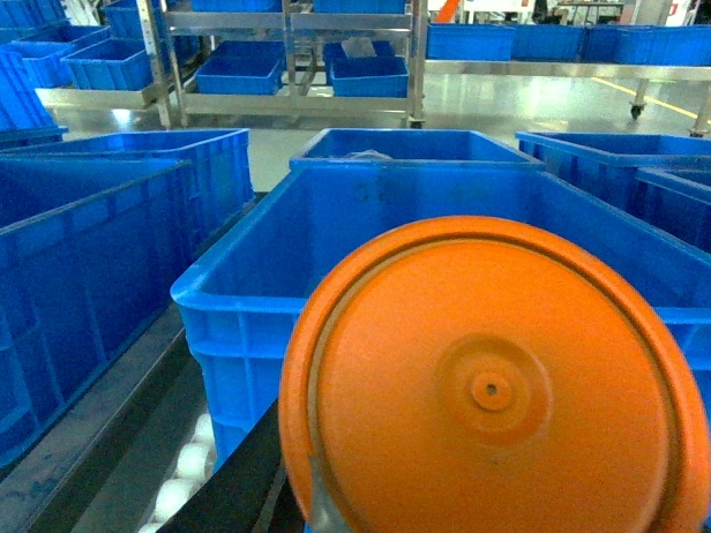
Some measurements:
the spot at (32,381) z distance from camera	14 in
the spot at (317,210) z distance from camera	25 in
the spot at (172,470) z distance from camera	14 in
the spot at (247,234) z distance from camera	13 in
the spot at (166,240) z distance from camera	23 in
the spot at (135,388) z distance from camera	16 in
